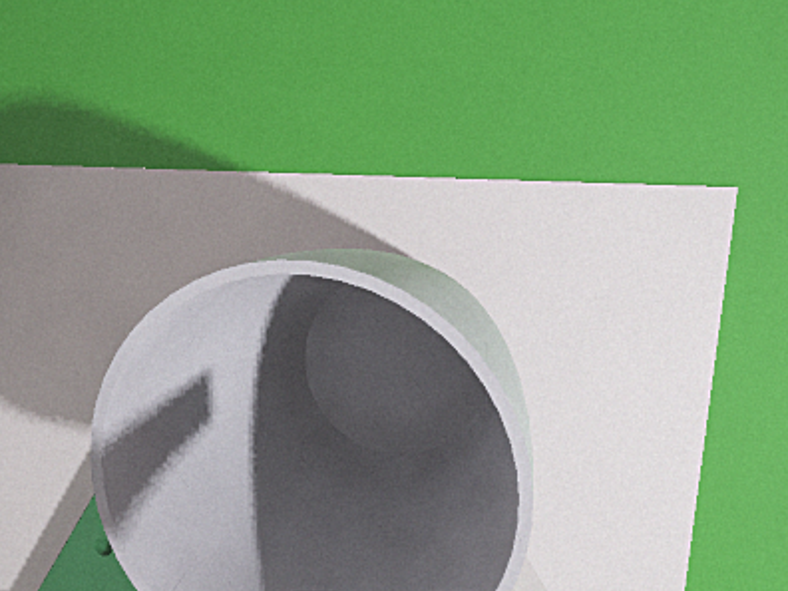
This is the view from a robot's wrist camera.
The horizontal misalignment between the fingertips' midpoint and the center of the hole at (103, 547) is 14.2 centimeters.
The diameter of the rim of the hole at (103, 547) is 0.7 centimeters.
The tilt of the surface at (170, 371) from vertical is 4 degrees.
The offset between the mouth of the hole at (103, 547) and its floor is 0.3 centimeters.
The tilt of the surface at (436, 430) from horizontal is 0 degrees.
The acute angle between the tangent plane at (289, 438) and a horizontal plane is 79 degrees.
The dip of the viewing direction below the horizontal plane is 75 degrees.
